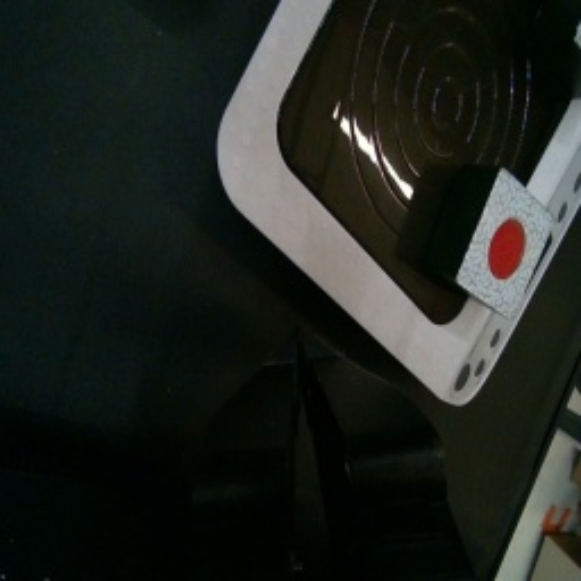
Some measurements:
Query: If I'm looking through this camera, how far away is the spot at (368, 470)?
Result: 7.1 cm
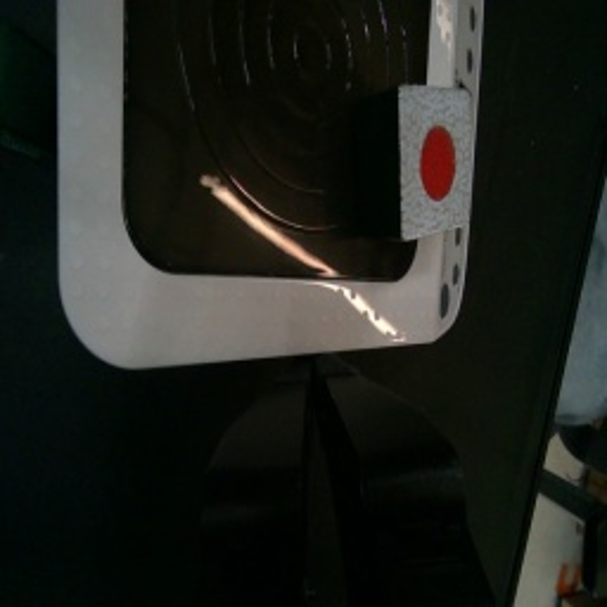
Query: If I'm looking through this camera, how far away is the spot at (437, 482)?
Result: 7.1 cm
